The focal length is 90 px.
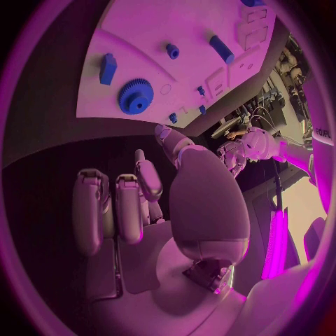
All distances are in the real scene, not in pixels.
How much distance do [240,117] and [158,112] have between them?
1670 mm

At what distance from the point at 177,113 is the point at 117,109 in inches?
7.40

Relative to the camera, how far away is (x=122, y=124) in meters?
0.202

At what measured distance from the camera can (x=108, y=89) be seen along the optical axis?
10.4 centimetres

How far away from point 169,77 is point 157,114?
0.095 m

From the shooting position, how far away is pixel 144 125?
25.9 centimetres

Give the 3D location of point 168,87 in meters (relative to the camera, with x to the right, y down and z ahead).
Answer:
(0.005, -0.128, 0.161)

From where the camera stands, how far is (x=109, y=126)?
182 mm

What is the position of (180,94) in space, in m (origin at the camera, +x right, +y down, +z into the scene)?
(0.035, -0.140, 0.195)

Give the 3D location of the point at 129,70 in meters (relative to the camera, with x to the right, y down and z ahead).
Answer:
(-0.049, -0.107, 0.097)

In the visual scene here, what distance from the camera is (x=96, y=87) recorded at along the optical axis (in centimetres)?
8.9

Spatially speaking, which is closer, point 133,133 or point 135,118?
point 135,118

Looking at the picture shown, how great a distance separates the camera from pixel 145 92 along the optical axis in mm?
132

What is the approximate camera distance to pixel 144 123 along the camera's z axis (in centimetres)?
25.0

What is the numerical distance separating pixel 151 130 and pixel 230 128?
1.862m

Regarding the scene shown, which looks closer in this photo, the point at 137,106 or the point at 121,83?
the point at 121,83

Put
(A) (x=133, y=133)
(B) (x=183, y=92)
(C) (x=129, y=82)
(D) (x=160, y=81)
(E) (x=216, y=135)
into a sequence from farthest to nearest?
(E) (x=216, y=135) → (A) (x=133, y=133) → (B) (x=183, y=92) → (D) (x=160, y=81) → (C) (x=129, y=82)

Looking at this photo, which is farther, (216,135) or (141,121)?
(216,135)

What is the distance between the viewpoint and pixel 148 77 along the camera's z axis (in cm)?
12.3

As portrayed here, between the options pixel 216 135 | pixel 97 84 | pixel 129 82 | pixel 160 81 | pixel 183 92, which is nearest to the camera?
pixel 97 84

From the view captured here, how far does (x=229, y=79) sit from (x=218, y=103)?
0.503 feet

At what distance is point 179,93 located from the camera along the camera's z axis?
19.3 centimetres

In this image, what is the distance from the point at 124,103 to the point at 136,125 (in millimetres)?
112
